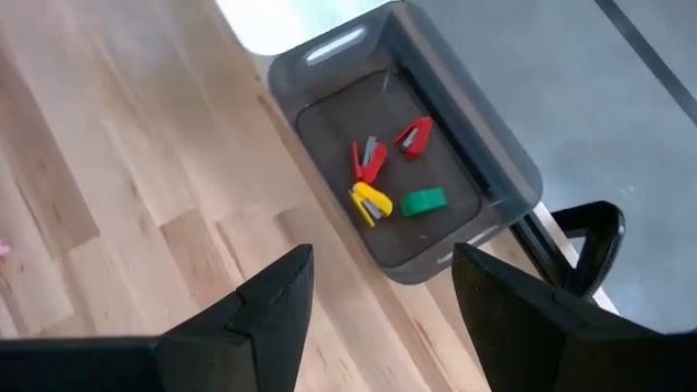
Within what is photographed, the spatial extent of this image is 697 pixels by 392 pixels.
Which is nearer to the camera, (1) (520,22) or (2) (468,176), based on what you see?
(2) (468,176)

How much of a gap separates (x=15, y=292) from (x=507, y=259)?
16.71 inches

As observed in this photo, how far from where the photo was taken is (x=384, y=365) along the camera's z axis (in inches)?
11.85

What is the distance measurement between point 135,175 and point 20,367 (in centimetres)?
33.1

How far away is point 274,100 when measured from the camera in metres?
0.344

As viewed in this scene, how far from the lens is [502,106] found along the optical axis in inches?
50.65

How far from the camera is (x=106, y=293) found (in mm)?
302

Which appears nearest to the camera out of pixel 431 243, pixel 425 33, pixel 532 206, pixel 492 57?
pixel 532 206

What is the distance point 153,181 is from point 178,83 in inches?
3.90

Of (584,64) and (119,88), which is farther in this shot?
(584,64)

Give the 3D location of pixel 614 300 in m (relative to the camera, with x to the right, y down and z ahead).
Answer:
(0.883, 0.345, 1.153)

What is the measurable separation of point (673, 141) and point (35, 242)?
1796 millimetres

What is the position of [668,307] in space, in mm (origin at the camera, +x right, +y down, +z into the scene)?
(1069, 373, 1159)

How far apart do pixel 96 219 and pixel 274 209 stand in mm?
156

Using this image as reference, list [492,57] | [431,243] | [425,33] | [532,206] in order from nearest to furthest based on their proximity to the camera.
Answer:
1. [532,206]
2. [425,33]
3. [431,243]
4. [492,57]

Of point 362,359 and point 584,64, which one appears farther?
point 584,64

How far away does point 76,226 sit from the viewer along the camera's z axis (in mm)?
312

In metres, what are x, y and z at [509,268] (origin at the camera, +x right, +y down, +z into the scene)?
(0.039, 0.017, 0.085)

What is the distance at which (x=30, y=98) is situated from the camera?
33.4 cm

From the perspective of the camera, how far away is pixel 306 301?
3.72 inches

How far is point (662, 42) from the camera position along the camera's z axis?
138.5 centimetres

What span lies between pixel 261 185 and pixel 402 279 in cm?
15.9

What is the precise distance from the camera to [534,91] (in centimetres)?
130.6
